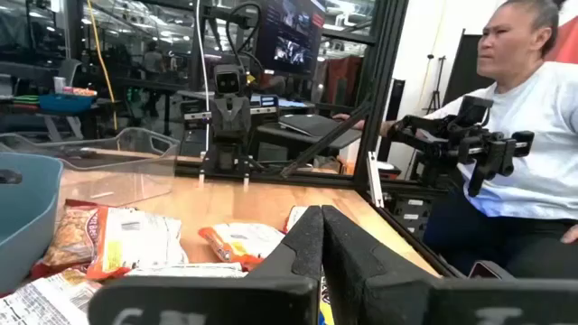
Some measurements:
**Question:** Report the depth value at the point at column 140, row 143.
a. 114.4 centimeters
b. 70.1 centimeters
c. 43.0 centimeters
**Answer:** b

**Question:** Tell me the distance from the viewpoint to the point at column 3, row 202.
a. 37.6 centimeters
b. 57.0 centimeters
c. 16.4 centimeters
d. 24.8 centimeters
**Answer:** a

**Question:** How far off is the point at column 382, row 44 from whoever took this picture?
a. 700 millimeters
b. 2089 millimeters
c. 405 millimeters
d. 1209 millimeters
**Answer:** a

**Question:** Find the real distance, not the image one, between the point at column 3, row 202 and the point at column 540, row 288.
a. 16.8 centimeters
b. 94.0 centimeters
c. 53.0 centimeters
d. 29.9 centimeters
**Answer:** c

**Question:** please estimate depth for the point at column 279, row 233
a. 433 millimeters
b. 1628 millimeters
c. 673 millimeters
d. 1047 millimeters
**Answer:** a

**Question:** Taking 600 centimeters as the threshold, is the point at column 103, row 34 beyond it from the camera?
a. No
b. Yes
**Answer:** a

